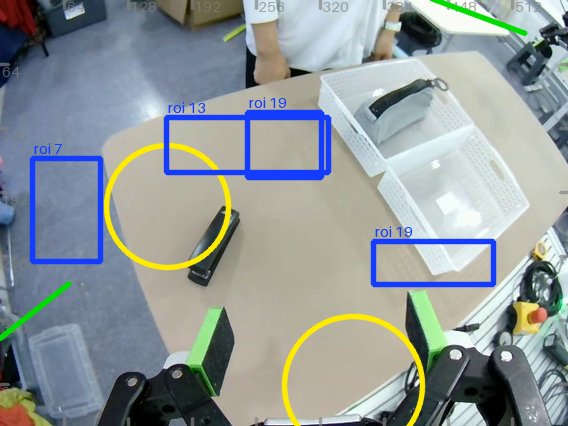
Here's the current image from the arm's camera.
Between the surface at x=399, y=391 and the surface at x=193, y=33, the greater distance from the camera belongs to the surface at x=193, y=33.
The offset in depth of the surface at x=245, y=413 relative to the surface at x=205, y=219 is -10.7 cm.
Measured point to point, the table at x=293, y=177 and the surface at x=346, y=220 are 11.8 cm apart.
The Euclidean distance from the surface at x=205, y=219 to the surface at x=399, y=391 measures 49.9 cm.
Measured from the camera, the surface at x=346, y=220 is 54.3 cm away.
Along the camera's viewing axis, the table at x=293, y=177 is 55.9 cm out.
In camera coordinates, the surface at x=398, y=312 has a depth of 49.0 cm.
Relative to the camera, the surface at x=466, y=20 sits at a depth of 100.8 cm.
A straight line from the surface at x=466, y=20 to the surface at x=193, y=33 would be 183.0 cm long.
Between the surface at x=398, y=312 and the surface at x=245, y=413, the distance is 28.5 cm.
